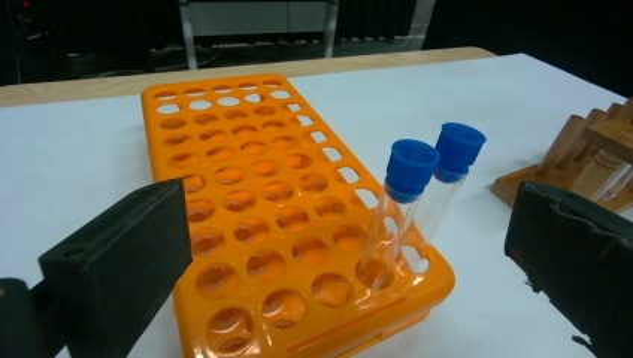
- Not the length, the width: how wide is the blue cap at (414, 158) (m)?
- 0.014 m
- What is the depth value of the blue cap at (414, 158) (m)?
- 0.114 m
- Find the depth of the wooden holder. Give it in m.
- 0.207 m
